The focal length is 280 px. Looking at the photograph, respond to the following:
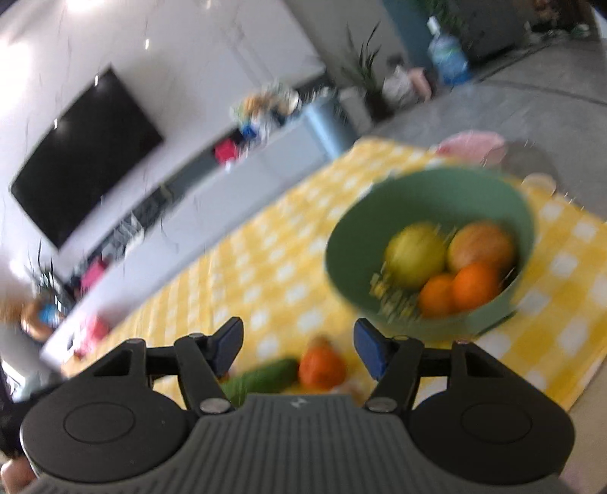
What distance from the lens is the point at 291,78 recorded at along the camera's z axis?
1694mm

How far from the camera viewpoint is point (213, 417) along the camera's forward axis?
48mm

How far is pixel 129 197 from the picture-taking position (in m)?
1.714

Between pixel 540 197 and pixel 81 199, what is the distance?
223.6 cm

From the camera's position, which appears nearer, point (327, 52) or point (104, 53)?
point (104, 53)

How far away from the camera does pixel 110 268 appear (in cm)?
167.5

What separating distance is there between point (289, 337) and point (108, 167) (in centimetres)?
184.2

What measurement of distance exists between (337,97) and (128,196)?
4.980ft

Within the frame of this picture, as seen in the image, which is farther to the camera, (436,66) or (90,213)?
(436,66)

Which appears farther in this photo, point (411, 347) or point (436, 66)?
point (436, 66)

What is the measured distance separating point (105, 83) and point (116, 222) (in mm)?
994

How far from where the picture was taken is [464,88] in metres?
1.591

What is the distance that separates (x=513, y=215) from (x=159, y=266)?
1891 mm

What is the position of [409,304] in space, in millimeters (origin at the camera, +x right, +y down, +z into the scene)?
(113, 49, 274)

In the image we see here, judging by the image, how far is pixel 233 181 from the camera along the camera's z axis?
1.662 metres

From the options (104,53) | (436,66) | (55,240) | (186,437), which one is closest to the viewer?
(186,437)

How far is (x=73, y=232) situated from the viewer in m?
1.594

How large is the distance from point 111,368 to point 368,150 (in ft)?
1.998

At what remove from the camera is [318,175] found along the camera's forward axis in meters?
0.612

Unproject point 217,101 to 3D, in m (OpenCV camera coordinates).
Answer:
(-0.540, -1.016, 1.622)

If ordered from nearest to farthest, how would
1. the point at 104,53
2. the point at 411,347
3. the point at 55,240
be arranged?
the point at 411,347 → the point at 104,53 → the point at 55,240

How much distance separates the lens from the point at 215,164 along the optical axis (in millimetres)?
1832

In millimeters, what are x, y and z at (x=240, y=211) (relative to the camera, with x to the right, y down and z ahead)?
(-368, -279, 1755)
